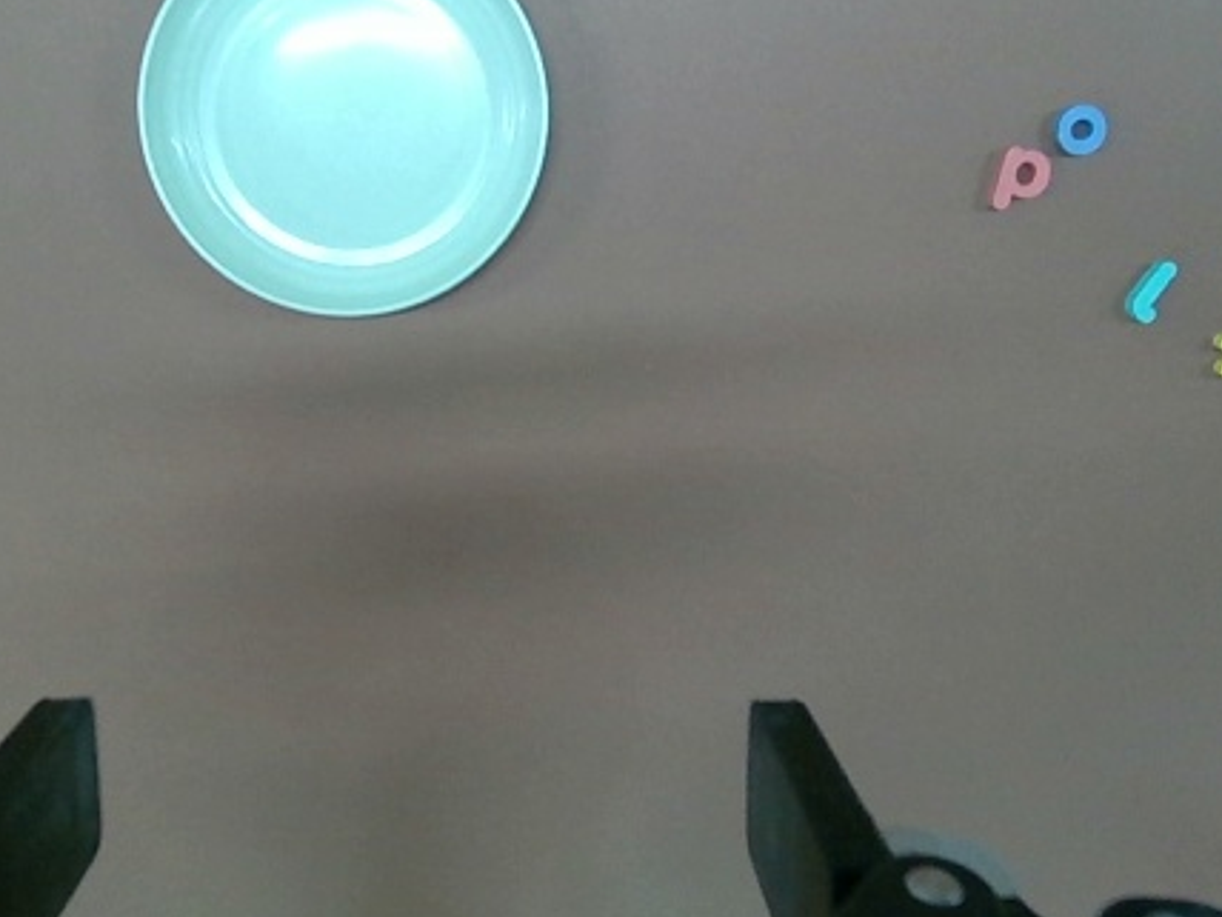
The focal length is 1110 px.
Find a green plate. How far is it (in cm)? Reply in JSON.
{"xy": [344, 98], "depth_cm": 54.9}
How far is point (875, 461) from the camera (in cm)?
58.5
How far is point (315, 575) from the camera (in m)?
0.60
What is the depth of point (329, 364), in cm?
57.7
